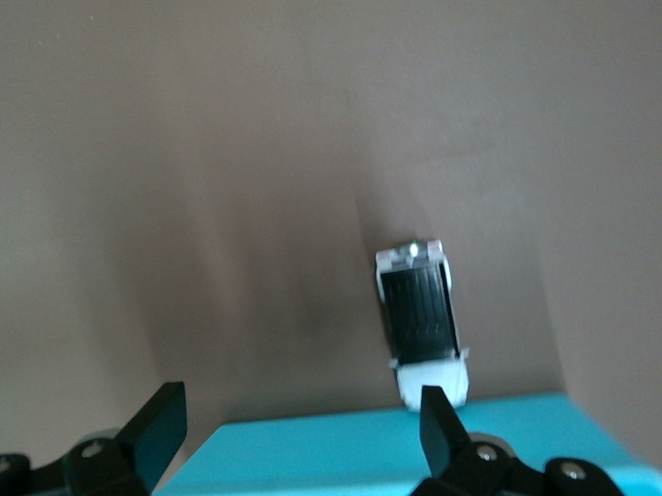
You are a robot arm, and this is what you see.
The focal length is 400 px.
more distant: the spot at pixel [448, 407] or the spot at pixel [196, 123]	spot at pixel [196, 123]
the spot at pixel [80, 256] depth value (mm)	347
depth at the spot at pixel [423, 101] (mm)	290
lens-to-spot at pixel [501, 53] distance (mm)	279
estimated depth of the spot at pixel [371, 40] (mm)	288
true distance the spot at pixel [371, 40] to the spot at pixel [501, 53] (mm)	91
